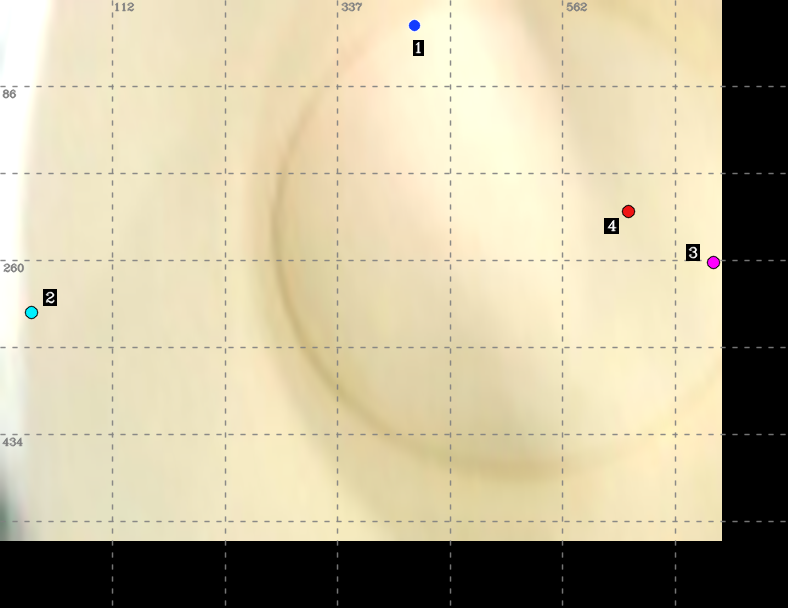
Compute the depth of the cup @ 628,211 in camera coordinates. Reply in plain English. Roughly 11.6 cm.
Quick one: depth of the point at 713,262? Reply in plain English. I'd say 11.5 cm.
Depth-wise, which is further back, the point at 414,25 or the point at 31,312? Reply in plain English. The point at 414,25 sits farther back.
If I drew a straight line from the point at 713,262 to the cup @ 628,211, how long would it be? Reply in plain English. I get 0.9 cm.
